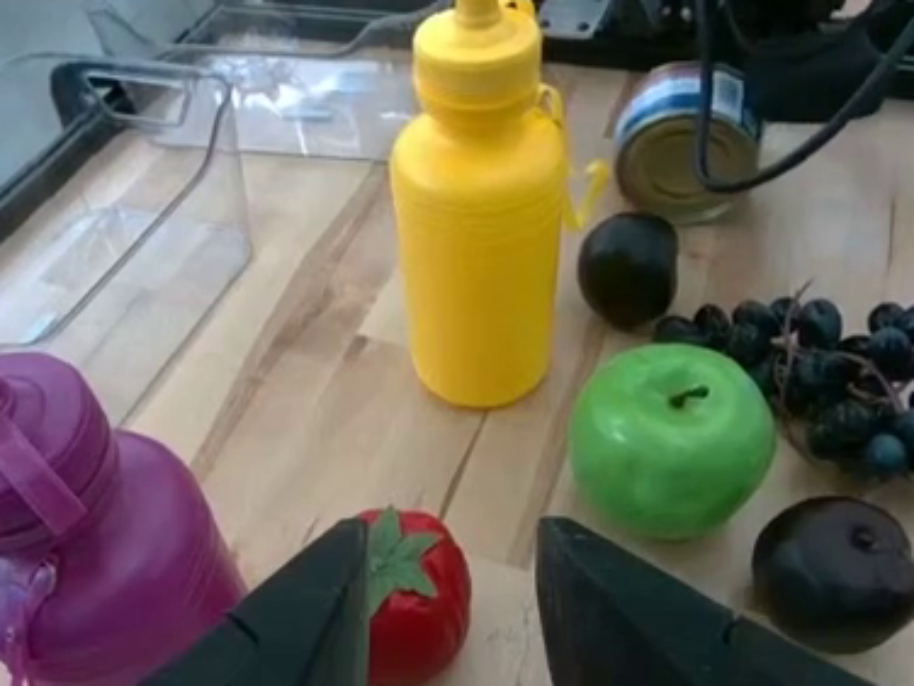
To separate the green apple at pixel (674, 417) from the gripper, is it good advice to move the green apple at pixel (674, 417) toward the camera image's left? no
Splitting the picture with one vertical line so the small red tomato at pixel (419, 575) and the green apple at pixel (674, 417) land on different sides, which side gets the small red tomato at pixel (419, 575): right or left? left
